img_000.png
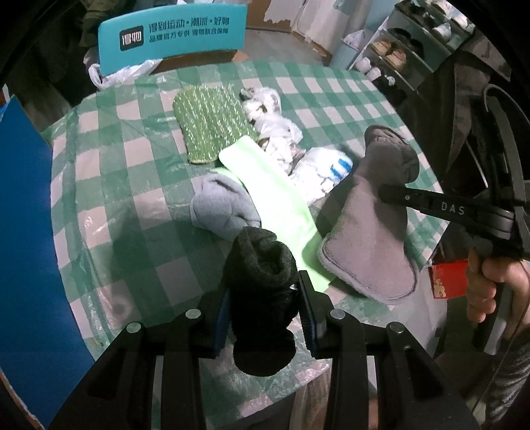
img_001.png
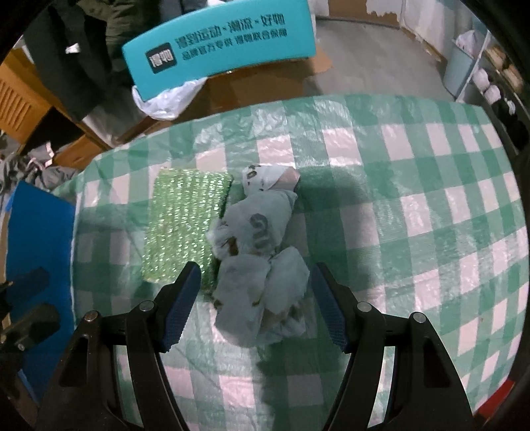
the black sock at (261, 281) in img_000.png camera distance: 96 millimeters
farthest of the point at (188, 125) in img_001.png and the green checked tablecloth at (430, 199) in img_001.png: The point at (188, 125) in img_001.png
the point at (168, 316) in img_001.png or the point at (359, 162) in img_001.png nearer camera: The point at (168, 316) in img_001.png
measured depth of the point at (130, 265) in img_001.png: 175 millimeters
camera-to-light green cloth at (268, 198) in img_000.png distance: 173 millimeters
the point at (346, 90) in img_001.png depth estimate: 619 millimeters
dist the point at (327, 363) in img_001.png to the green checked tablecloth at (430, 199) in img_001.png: 171 millimeters
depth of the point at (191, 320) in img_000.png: 73 millimeters
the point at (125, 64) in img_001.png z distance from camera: 256 millimeters
